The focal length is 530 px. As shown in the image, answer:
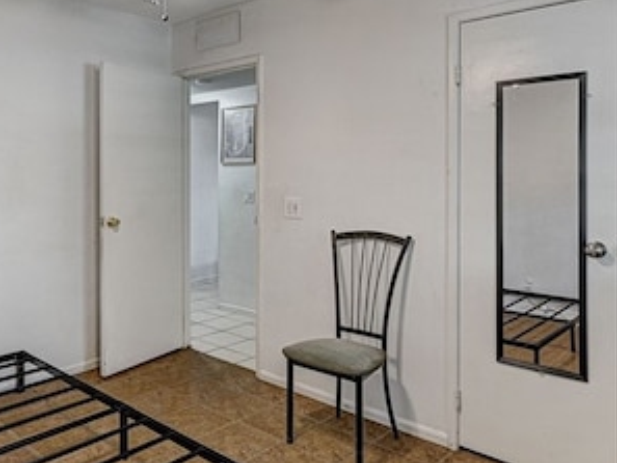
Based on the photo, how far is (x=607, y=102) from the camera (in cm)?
233

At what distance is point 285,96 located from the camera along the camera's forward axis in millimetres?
3227

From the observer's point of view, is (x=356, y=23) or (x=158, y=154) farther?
(x=158, y=154)

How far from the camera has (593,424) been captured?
2.50 m

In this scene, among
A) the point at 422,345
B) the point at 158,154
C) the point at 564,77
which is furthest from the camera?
the point at 158,154

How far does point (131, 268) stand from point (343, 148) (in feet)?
5.28

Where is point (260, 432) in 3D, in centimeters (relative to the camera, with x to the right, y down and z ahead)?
(-27, 99, 280)

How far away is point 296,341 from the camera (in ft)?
10.9

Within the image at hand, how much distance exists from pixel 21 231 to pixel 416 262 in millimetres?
2229

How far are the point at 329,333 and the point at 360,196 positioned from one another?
2.64 feet

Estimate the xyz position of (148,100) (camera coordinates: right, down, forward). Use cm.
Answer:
(-111, -90, 346)

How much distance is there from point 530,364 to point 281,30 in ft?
7.13

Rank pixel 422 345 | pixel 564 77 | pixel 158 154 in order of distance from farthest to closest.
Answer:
pixel 158 154
pixel 422 345
pixel 564 77

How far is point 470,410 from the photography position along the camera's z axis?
277cm

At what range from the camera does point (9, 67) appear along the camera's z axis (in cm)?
279

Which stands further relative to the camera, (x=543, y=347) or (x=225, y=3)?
(x=225, y=3)

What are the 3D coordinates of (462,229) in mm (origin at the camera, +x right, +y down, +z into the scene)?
(678, -29, 2705)

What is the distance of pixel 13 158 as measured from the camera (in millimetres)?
2871

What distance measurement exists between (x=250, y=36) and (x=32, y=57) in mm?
1374

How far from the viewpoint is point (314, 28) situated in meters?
3.06

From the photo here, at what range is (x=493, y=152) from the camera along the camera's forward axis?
2586 mm

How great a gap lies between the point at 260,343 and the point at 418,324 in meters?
1.06

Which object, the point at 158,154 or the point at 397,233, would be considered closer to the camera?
the point at 397,233
